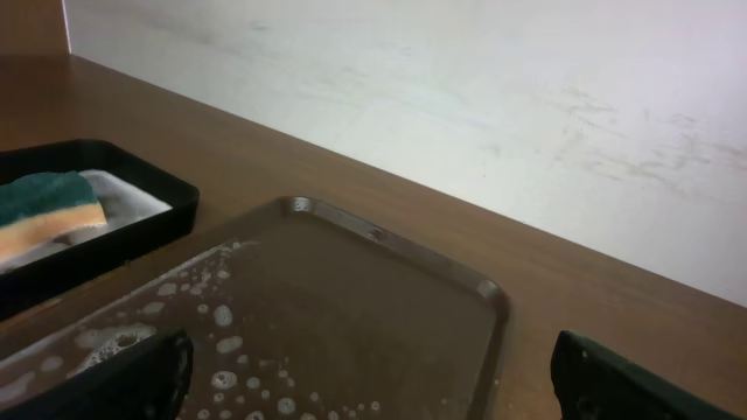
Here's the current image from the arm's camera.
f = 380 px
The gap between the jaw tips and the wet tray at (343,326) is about 9.7 inches.
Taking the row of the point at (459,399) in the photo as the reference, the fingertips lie above it.
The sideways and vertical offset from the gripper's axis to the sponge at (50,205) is 11.6 inches left and 2.7 inches down.
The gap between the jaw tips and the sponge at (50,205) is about 15.3 inches.
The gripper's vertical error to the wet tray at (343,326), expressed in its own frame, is 6.3 inches down.
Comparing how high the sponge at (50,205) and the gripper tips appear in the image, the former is higher.
